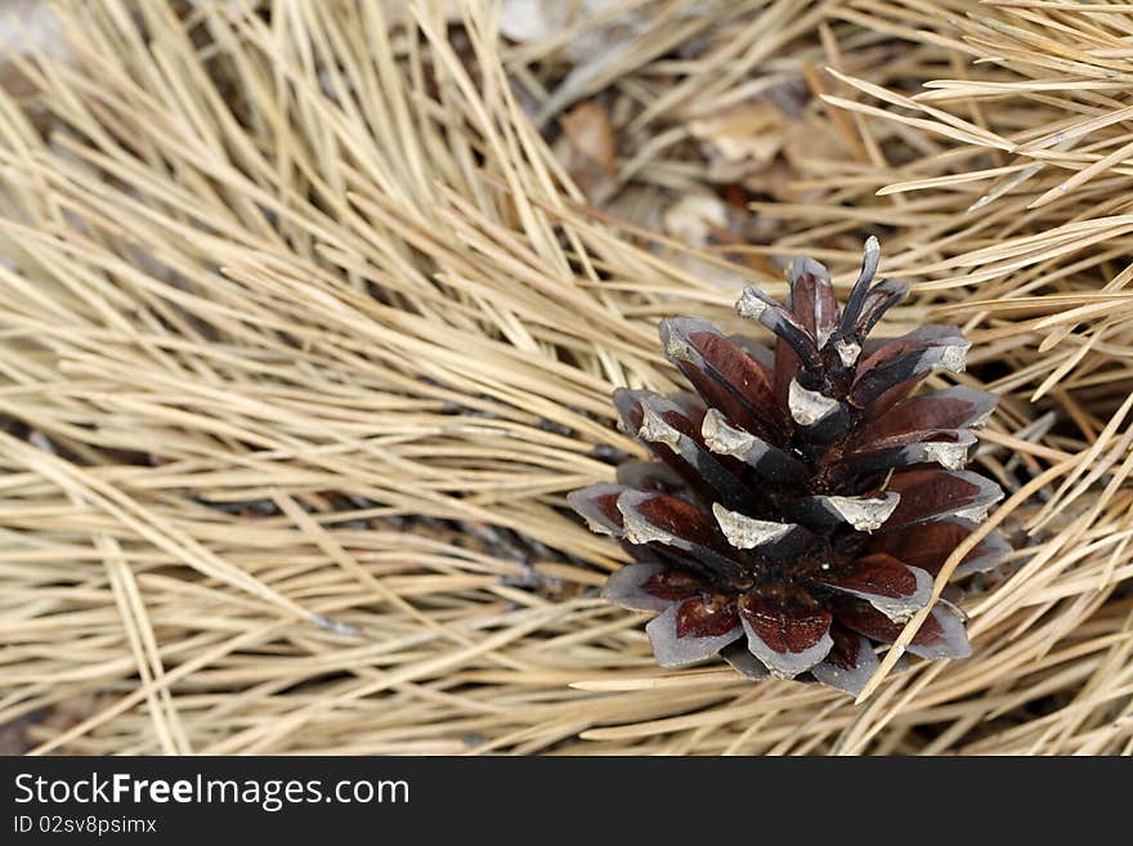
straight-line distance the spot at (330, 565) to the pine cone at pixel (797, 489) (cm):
6.0
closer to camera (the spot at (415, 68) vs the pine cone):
pine cone
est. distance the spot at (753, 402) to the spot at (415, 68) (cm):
7.0
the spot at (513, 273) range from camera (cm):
20.0
